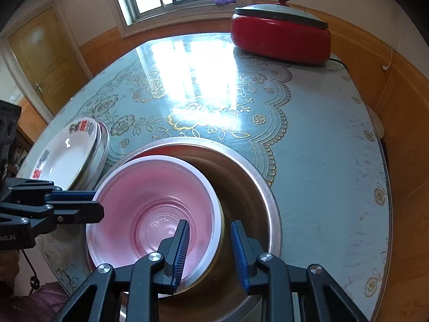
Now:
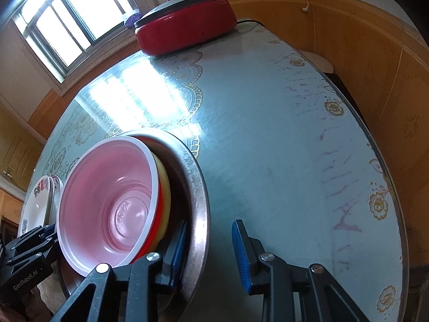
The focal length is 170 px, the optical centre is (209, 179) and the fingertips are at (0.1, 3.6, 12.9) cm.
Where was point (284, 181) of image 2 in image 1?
[324, 240]
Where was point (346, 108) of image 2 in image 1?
[387, 200]
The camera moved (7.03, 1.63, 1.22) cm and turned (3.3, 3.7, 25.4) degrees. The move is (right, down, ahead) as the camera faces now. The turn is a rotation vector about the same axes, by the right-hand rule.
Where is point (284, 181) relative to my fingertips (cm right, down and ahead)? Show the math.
Same point in image 1: (324, 240)
Lens distortion: too large to triangulate
Estimated depth ≈ 13.9 cm
Right of the camera ≈ 6.5 cm
Down from the camera ≈ 0.2 cm
Offset = (right, down, depth) − fingertips = (6.5, 0.2, 13.9) − (0.1, 3.6, 12.9) = (6.4, -3.4, 1.0) cm
Between the fingers? no
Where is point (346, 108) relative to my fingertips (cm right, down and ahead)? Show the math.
Same point in image 1: (387, 200)
Lens distortion: too large to triangulate
Estimated depth ≈ 15.0 cm
Right of the camera ≈ 17.4 cm
Down from the camera ≈ -9.0 cm
Offset = (right, down, depth) − fingertips = (17.4, -9.0, 15.0) − (0.1, 3.6, 12.9) = (17.3, -12.6, 2.1) cm
Between the fingers? no
